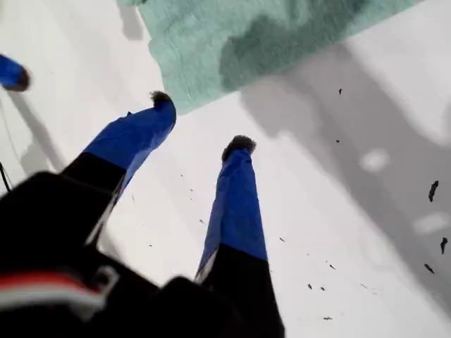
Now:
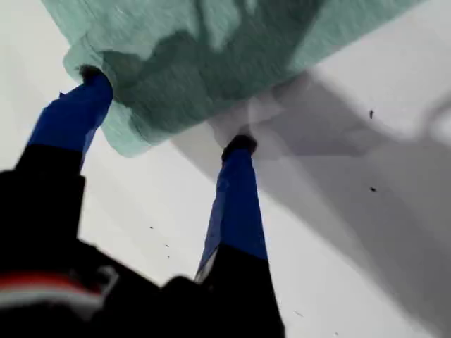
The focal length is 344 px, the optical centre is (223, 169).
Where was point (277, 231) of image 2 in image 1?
[296, 177]
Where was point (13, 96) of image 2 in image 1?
[103, 60]
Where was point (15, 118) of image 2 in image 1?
[98, 78]
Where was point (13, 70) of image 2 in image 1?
[111, 39]
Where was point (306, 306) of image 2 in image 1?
[307, 243]
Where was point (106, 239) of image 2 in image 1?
[149, 187]
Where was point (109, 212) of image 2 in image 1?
[158, 162]
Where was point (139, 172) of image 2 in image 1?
[194, 127]
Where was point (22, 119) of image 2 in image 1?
[104, 79]
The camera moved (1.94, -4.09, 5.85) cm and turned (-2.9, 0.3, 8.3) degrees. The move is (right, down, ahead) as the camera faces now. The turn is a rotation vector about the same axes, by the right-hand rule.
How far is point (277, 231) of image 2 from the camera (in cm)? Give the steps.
In image 1: (296, 177)
Lens distortion: small
Corrected for the turn = (296, 177) rotated by (2.9, -0.3, -8.3) degrees = (293, 149)
Disparity in y = 149 - 231 = -82 px
Pixels from centre = 149 - 169 = -20 px
Depth = (focal length * move down - pixels from centre * move ahead) / disparity = (344 * (-4.09) - (-20) * 5.85) / (-82) = (-1406.96 - (-117)) / (-82) = -1289.96 / (-82) = 15.7 cm
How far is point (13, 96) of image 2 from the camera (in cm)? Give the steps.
In image 1: (103, 60)
Lens distortion: small
Corrected for the turn = (103, 60) rotated by (2.9, -0.3, -8.3) degrees = (83, 59)
Disparity in x = 83 - 13 = 70 px
Pixels from centre = 83 - 223 = -140 px
Depth = (focal length * move right - pixels from centre * move ahead) / disparity = (344 * 1.94 - (-140) * 5.85) / 70 = (667.36 - (-819)) / 70 = 1486.36 / 70 = 21.2 cm
